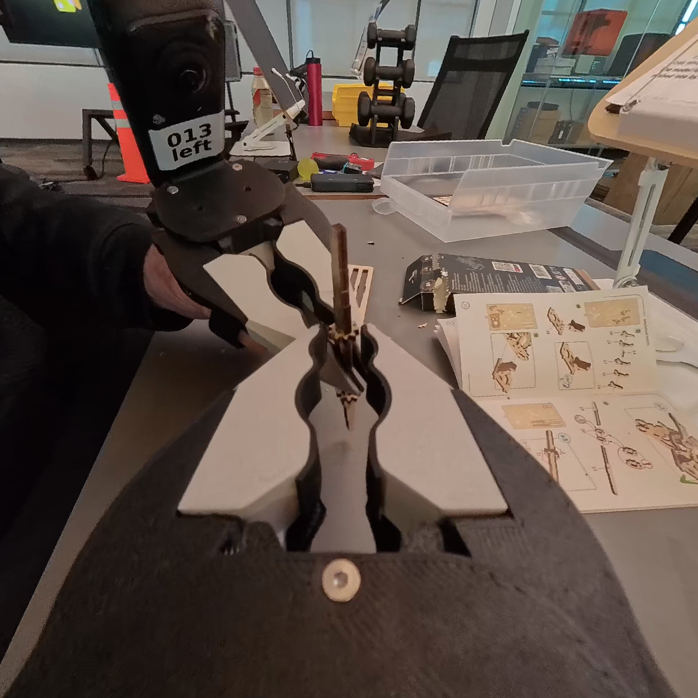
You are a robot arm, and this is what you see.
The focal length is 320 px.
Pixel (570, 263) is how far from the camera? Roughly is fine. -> approx. 47 centimeters
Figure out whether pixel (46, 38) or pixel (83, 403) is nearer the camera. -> pixel (83, 403)
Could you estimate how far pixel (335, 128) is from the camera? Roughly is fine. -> approx. 138 centimeters
